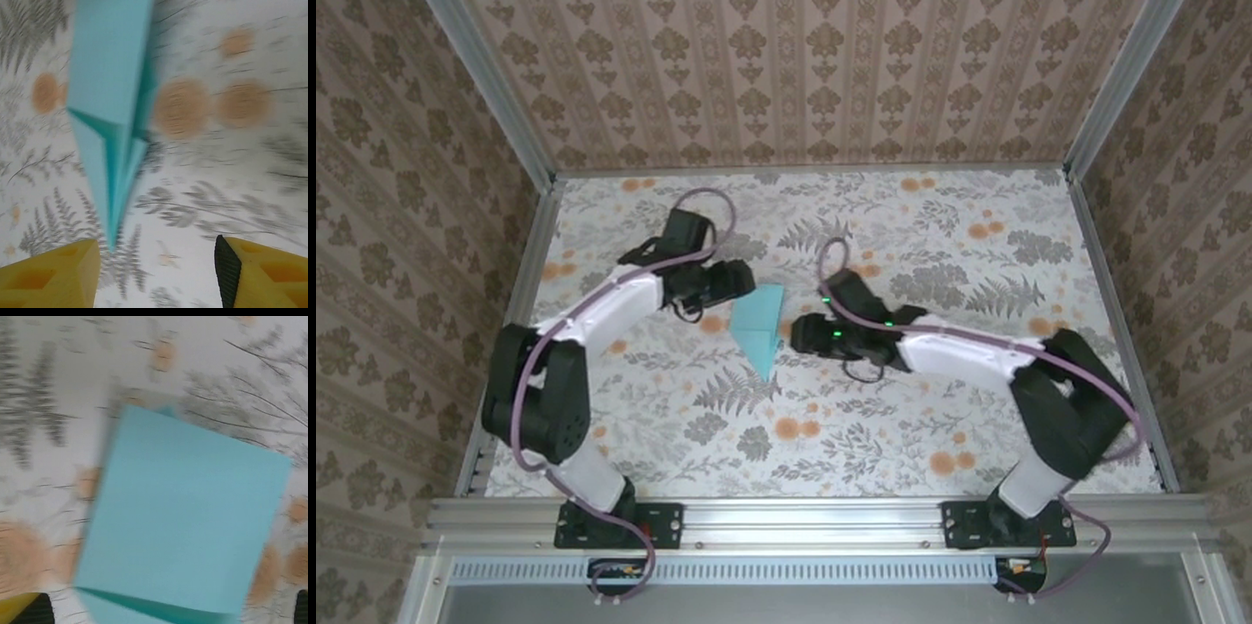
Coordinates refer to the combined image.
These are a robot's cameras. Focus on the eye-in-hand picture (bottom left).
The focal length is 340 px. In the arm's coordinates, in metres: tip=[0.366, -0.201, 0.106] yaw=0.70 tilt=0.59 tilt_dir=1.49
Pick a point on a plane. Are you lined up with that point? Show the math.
Plane: pixel (180, 524)
Where the gripper would land: (99, 543)
Offset right in the picture ≈ 0.040 m
Offset up in the picture ≈ 0.007 m
Picture right, in the arm's axes = (cos(yaw), sin(yaw)) = (cos(0.70), sin(0.70)) = (0.765, 0.644)
Picture up, in the arm's axes = (-sin(yaw), cos(yaw)) = (-0.644, 0.765)
Move = offset right × picture right + offset up × picture up = 0.040 × (0.765, 0.644) + 0.007 × (-0.644, 0.765) = (0.026, 0.031) m
Goal = tip + move = (0.366, -0.201) + (0.026, 0.031) = (0.392, -0.170) m
Distance to move = √(0.026² + 0.031²) = 0.040 m
Lined up (within 0.02 m)? 0.040 ≥ 0.02, so no
